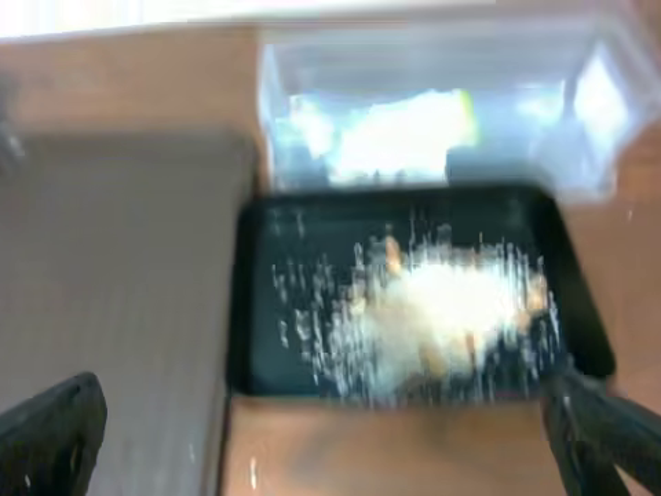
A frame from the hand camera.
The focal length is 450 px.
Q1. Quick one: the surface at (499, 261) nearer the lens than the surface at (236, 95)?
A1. Yes.

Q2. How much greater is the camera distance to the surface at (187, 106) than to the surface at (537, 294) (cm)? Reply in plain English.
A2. Subtracting the depth of the surface at (537, 294) from that of the surface at (187, 106) gives 13.5 cm.

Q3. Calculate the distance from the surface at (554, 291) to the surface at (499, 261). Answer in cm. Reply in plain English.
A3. The surface at (554, 291) and the surface at (499, 261) are 4.9 cm apart.

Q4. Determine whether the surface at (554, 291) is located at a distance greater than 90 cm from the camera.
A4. No.

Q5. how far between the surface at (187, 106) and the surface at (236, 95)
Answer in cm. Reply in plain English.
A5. The actual distance between the surface at (187, 106) and the surface at (236, 95) is close to 5.7 cm.

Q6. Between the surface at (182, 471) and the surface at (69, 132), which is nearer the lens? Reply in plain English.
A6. Of the surface at (69, 132) and the surface at (182, 471), nearest the camera position is the surface at (182, 471).

